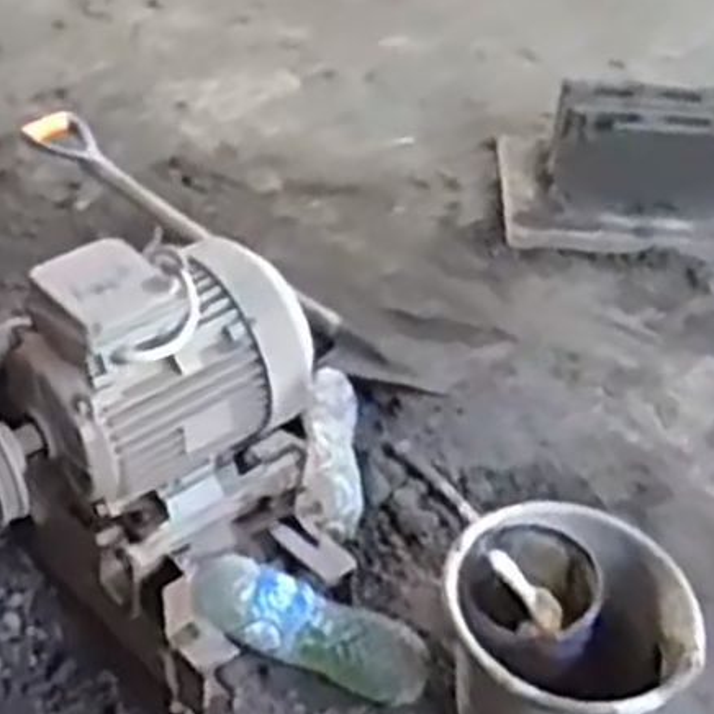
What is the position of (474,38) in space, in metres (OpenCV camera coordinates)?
(0.225, -0.612, 2.359)

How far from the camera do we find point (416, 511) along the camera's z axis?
163.5 cm

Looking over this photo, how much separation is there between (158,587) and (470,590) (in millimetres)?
329

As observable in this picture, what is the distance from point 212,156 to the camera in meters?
2.075

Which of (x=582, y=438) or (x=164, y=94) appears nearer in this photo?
(x=582, y=438)

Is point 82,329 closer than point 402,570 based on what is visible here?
Yes

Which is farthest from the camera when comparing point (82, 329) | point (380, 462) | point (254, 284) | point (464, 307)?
point (464, 307)

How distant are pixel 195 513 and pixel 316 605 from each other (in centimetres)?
17.0

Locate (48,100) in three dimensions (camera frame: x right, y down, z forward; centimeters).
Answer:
(-57.1, -47.4, 223.8)

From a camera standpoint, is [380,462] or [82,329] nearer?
[82,329]

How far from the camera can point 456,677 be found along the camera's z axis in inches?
55.39

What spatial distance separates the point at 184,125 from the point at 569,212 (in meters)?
0.722

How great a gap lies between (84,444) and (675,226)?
1128 millimetres

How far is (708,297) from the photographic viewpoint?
75.66 inches

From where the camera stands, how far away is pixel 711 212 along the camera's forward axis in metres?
1.957

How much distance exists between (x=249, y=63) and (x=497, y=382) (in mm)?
965

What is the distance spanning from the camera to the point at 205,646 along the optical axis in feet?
4.325

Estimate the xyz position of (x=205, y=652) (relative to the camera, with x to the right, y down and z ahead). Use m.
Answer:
(-0.160, 0.311, 1.319)

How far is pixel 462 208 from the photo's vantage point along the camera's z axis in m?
2.044

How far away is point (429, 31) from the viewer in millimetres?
2367

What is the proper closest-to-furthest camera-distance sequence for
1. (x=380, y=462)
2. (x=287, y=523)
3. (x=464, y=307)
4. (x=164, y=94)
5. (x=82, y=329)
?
(x=82, y=329), (x=287, y=523), (x=380, y=462), (x=464, y=307), (x=164, y=94)

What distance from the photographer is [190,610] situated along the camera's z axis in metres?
1.312

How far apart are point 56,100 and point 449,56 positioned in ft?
2.459
